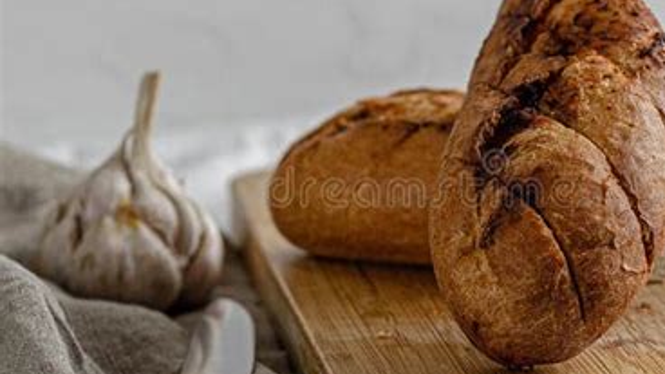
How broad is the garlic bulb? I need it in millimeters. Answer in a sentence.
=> I'd put it at 55 mm.
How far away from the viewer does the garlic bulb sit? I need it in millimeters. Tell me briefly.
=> About 852 mm from the camera.
